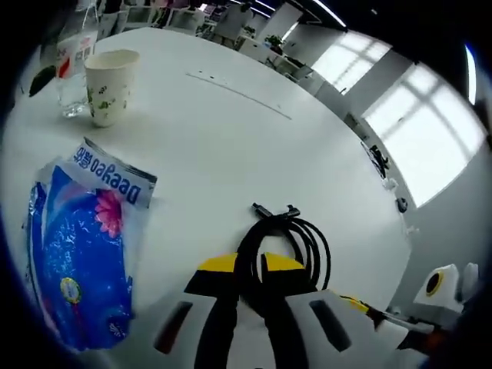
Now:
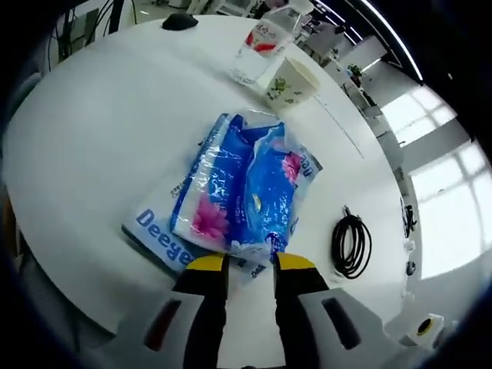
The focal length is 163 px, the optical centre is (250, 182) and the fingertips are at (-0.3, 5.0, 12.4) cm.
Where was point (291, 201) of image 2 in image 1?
[122, 256]
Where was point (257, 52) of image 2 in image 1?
[63, 78]
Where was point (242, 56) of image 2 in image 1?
[62, 88]
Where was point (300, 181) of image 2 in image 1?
[128, 215]
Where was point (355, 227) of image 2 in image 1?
[287, 229]
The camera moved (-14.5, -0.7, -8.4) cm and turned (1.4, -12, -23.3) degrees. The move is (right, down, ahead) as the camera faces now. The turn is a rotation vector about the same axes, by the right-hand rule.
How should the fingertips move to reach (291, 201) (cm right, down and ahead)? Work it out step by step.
Match in image 1: (122, 256)
Lens distortion: too large to triangulate
Depth by eye ≈ 17.9 cm
Right of the camera ≈ 4.7 cm
Down from the camera ≈ 2.1 cm
From the fingertips = (right, down, depth) − fingertips = (4.7, 2.1, 17.9) − (-0.3, 5.0, 12.4) = (5.0, -2.9, 5.5) cm
Between the fingers? no
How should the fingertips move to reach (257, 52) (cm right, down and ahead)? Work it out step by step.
Match in image 1: (63, 78)
Lens distortion: too large to triangulate
Depth by eye ≈ 17.1 cm
Right of the camera ≈ 0.9 cm
Down from the camera ≈ -18.0 cm
From the fingertips = (right, down, depth) − fingertips = (0.9, -18.0, 17.1) − (-0.3, 5.0, 12.4) = (1.2, -23.0, 4.7) cm
Between the fingers? no
